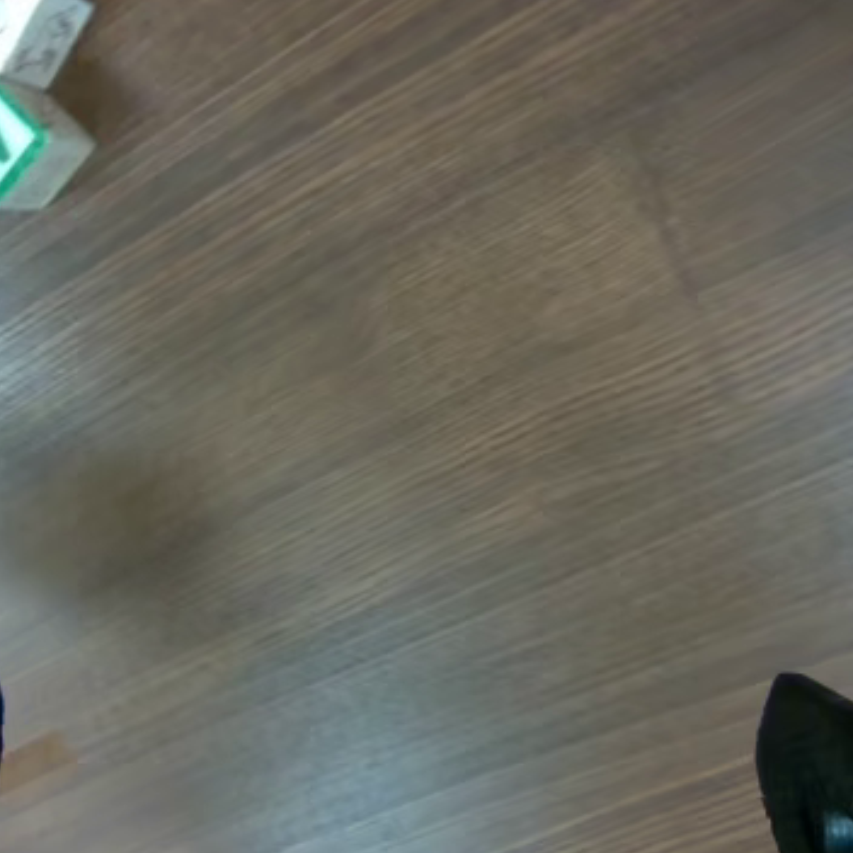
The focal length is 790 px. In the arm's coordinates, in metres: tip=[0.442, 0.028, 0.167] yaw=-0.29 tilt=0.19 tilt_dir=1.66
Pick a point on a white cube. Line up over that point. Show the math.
White cube: at (13, 25)
Spot straight below the gripper: (421, 397)
Error right in the picture ≈ -0.113 m
Error up in the picture ≈ 0.110 m
Picture right, in the arm's axes = (cos(yaw), sin(yaw)) = (cos(-0.29), sin(-0.29)) = (0.958, -0.286)
Picture up, in the arm's axes = (-sin(yaw), cos(yaw)) = (0.286, 0.958)
Move = error right × picture right + error up × picture up = -0.113 × (0.958, -0.286) + 0.110 × (0.286, 0.958) = (-0.077, 0.138) m
Goal = tip + move = (0.442, 0.028) + (-0.077, 0.138) = (0.365, 0.166) m
Length of the move = √((-0.077)² + 0.138²) = 0.158 m
Lined up before the move (within 0.02 m)? 0.158 ≥ 0.02, so no
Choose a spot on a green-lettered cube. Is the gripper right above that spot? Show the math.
Green-lettered cube: at (3, 136)
Spot straight below the gripper: (421, 397)
Error right in the picture ≈ -0.120 m
Error up in the picture ≈ 0.080 m
Picture right, in the arm's axes = (cos(yaw), sin(yaw)) = (cos(-0.29), sin(-0.29)) = (0.958, -0.286)
Picture up, in the arm's axes = (-sin(yaw), cos(yaw)) = (0.286, 0.958)
Move = error right × picture right + error up × picture up = -0.120 × (0.958, -0.286) + 0.080 × (0.286, 0.958) = (-0.092, 0.111) m
Goal = tip + move = (0.442, 0.028) + (-0.092, 0.111) = (0.350, 0.139) m
Length of the move = √((-0.092)² + 0.111²) = 0.144 m
Lined up (within 0.02 m)? 0.144 ≥ 0.02, so no
